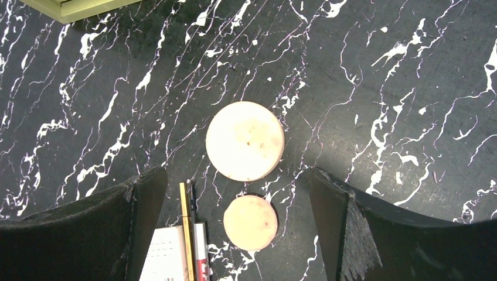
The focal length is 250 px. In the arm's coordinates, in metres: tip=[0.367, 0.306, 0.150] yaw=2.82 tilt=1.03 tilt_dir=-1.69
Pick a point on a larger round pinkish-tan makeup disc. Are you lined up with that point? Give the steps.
Larger round pinkish-tan makeup disc: at (245, 137)
Spot straight below the gripper: (279, 173)
Error right in the picture ≈ -0.034 m
Error up in the picture ≈ 0.039 m
Picture right, in the arm's axes = (cos(yaw), sin(yaw)) = (cos(2.82), sin(2.82)) = (-0.949, 0.316)
Picture up, in the arm's axes = (-sin(yaw), cos(yaw)) = (-0.316, -0.949)
Move = error right × picture right + error up × picture up = -0.034 × (-0.949, 0.316) + 0.039 × (-0.316, -0.949) = (0.020, -0.048) m
Target = tip + move = (0.367, 0.306) + (0.020, -0.048) = (0.387, 0.258) m
Length of the move = √(0.020² + (-0.048)²) = 0.052 m
Lined up (within 0.02 m)? 0.052 ≥ 0.02, so no
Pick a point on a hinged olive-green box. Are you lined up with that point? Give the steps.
Hinged olive-green box: at (66, 11)
Spot straight below the gripper: (279, 173)
Error right in the picture ≈ -0.283 m
Error up in the picture ≈ 0.224 m
Picture right, in the arm's axes = (cos(yaw), sin(yaw)) = (cos(2.82), sin(2.82)) = (-0.949, 0.316)
Picture up, in the arm's axes = (-sin(yaw), cos(yaw)) = (-0.316, -0.949)
Move = error right × picture right + error up × picture up = -0.283 × (-0.949, 0.316) + 0.224 × (-0.316, -0.949) = (0.198, -0.302) m
Target = tip + move = (0.367, 0.306) + (0.198, -0.302) = (0.565, 0.004) m
Length of the move = √(0.198² + (-0.302)²) = 0.361 m
Lined up (within 0.02 m)? 0.361 ≥ 0.02, so no
